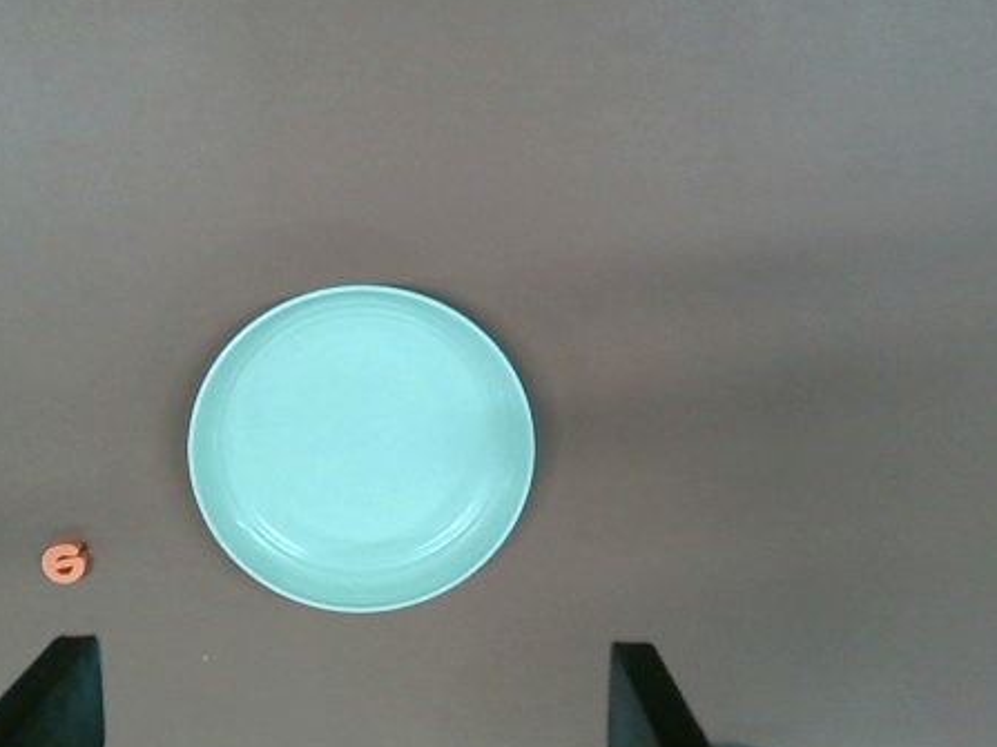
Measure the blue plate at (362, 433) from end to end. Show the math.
Actual size ≈ 19.9 cm
Endpoints: (188, 449), (534, 449)
Size in pixels = 534 - 188 = 346 px
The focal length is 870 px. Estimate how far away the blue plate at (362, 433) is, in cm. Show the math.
Depth = focal length * actual size / size in pixels = 870 * 19.9 / 346 = 50.0 cm
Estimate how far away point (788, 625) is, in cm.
56.7
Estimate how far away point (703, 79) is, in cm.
48.4
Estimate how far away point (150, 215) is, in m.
0.486
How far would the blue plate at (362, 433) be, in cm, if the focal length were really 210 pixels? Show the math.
Depth = focal length * actual size / size in pixels = 210 * 19.9 / 346 = 12.1 cm
